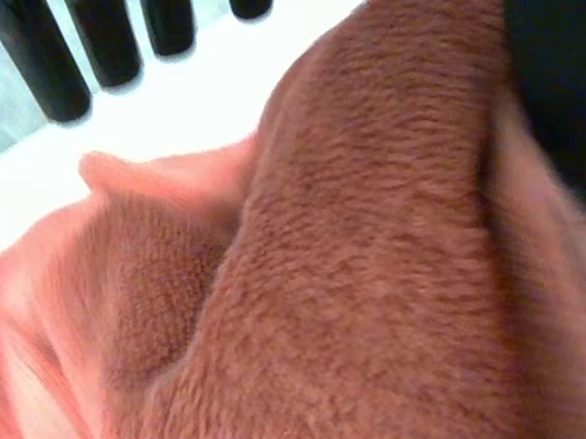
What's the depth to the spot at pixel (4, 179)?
20.2 in

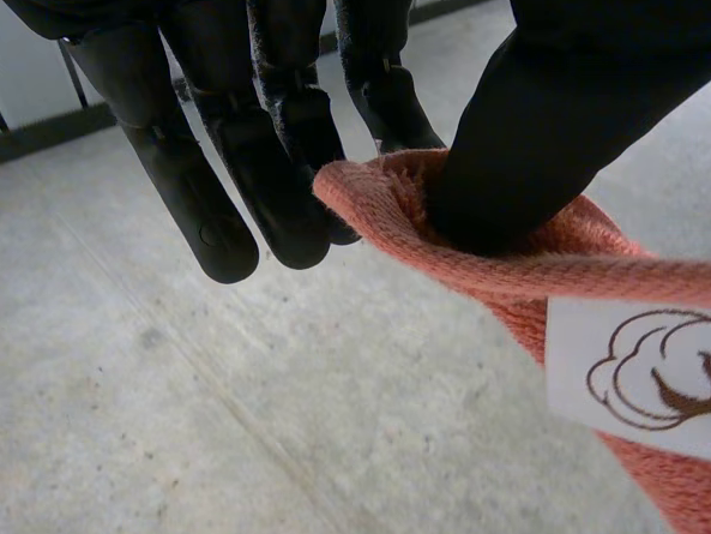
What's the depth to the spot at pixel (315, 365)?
33.0 in

